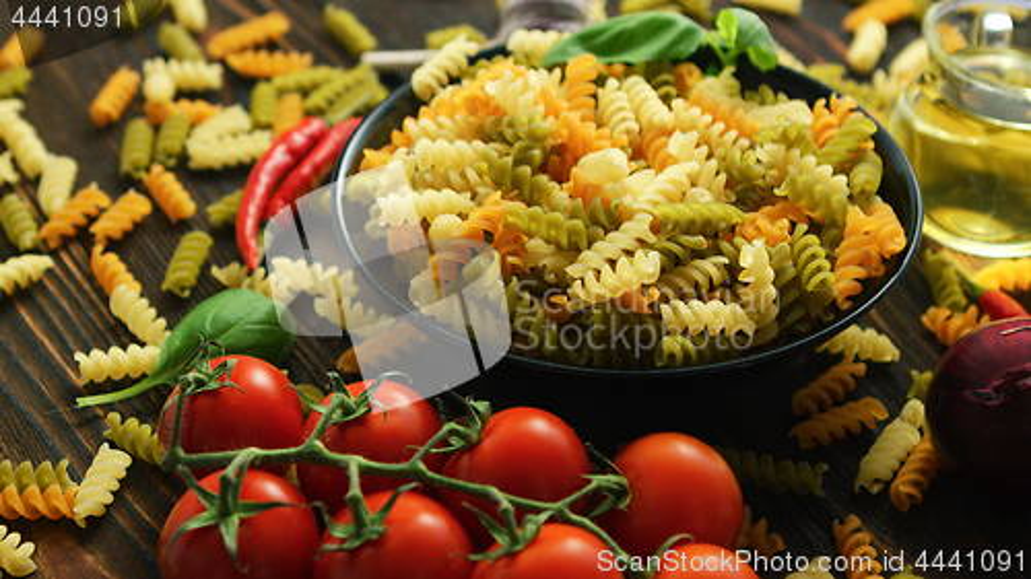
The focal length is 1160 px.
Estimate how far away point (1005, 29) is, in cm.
42.9
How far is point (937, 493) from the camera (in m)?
0.352
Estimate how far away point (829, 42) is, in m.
0.531
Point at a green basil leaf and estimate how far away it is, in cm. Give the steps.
Location: (223, 328)
Opposite edges: (79, 398), (287, 310)
Size in the image = sqrt((287 - 79)^2 + (398 - 310)^2) = 226 px
Physical size ≈ 7.3 cm
Distance from the camera = focal length * physical size / size in the image = 1160 * 7.3 / 226 = 37.5 cm
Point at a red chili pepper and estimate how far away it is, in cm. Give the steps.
Location: (271, 180)
Opposite edges: (240, 252), (308, 118)
Size in the image = sqrt((308 - 240)^2 + (252 - 118)^2) = 150 px
Physical size ≈ 5.8 cm
Distance from the camera = focal length * physical size / size in the image = 1160 * 5.8 / 150 = 44.9 cm
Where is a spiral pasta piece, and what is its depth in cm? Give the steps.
Location: (776, 472)
Opposite edges: (716, 450), (821, 483)
Size in the image = sqrt((821 - 716)^2 + (483 - 450)^2) = 110 px
Physical size ≈ 3.3 cm
Distance from the camera = focal length * physical size / size in the image = 1160 * 3.3 / 110 = 34.8 cm
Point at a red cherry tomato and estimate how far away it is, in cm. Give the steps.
Location: (518, 464)
Opposite edges: (442, 501), (576, 433)
Size in the image = sqrt((576 - 442)^2 + (501 - 433)^2) = 150 px
Physical size ≈ 4.0 cm
Distance from the camera = focal length * physical size / size in the image = 1160 * 4.0 / 150 = 30.9 cm
